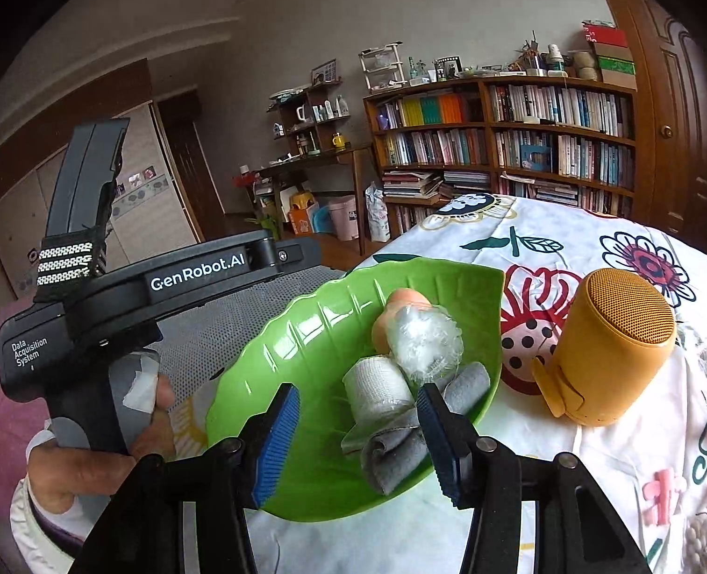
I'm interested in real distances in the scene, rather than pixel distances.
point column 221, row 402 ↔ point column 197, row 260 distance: 5 in
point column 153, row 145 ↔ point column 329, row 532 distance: 135 in
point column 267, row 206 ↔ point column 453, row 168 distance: 81 in
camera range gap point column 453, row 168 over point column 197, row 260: 57 in
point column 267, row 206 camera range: 115 in
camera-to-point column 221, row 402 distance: 7 in
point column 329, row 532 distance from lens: 5 in
